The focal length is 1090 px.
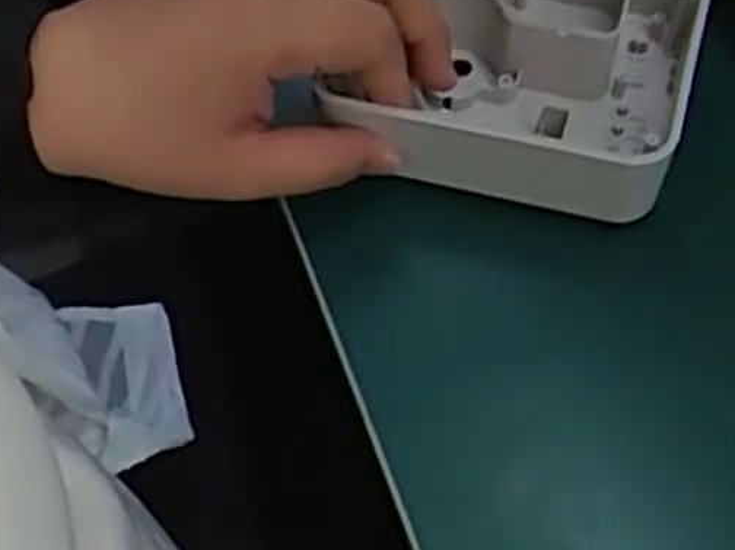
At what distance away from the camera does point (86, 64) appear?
34.9cm

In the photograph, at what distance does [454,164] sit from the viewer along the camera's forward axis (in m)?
0.390

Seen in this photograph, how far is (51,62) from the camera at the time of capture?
353mm

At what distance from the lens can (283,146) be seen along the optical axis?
364 mm

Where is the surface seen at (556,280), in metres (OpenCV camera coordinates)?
(0.070, 0.002, 0.408)

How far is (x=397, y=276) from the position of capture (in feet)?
1.395

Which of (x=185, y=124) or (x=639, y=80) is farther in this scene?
(x=639, y=80)

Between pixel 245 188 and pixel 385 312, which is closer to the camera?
pixel 245 188

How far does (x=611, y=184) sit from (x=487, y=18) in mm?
85

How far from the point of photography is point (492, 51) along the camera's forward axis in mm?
425

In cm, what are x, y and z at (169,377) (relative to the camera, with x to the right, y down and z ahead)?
(-10.2, 5.3, 55.9)

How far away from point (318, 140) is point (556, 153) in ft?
0.262

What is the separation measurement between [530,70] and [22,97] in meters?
0.182

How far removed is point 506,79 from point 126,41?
0.144 m

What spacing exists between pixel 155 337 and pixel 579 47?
278 mm

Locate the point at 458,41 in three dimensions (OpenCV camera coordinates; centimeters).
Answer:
(3.5, -9.0, 42.5)

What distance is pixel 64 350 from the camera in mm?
429

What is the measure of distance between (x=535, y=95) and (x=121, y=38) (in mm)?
157

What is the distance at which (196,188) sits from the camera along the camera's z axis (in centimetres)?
36.5

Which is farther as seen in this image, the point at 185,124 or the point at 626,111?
the point at 626,111

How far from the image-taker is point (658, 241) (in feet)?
1.315
